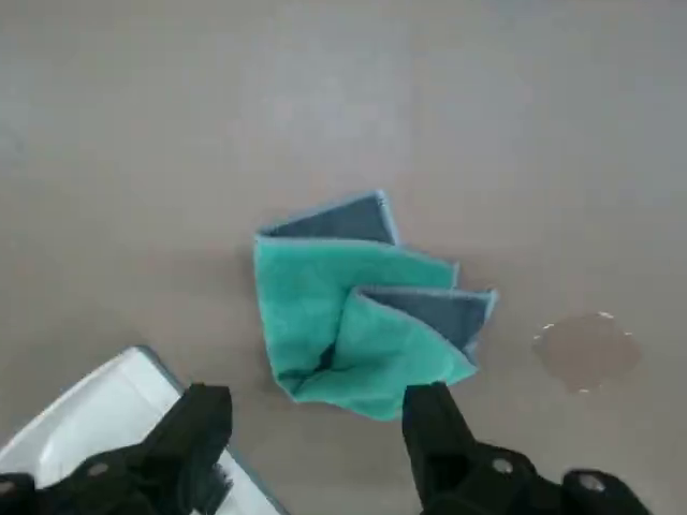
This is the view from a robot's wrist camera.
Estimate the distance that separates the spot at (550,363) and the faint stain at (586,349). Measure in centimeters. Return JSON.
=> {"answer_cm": 2.8}
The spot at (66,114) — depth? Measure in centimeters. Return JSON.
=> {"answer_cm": 26.6}
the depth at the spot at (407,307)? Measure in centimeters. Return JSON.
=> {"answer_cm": 27.9}
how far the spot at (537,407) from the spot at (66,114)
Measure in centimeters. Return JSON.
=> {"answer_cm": 38.3}
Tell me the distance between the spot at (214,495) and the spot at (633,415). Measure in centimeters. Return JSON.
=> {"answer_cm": 31.3}
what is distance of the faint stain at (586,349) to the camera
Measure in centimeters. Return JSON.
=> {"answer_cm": 29.5}
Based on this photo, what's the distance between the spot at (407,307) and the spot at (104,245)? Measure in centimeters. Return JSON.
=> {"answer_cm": 21.1}
